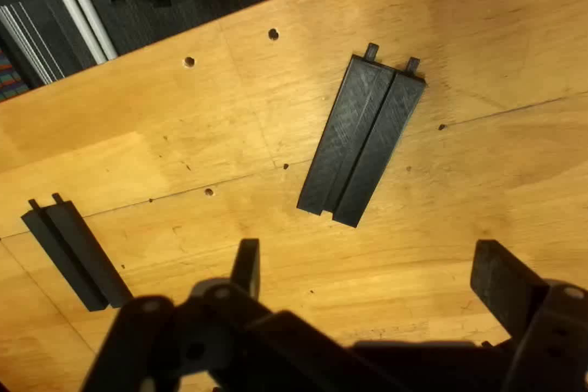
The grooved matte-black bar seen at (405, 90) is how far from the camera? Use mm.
324 mm
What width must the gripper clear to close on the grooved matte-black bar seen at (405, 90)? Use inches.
1.0 in
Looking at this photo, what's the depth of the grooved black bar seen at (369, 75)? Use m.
0.325 m
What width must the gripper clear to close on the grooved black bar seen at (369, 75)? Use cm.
3.5 cm
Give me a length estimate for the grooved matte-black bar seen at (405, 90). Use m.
0.152 m
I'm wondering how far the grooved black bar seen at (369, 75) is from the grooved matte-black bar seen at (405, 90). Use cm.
3.2 cm
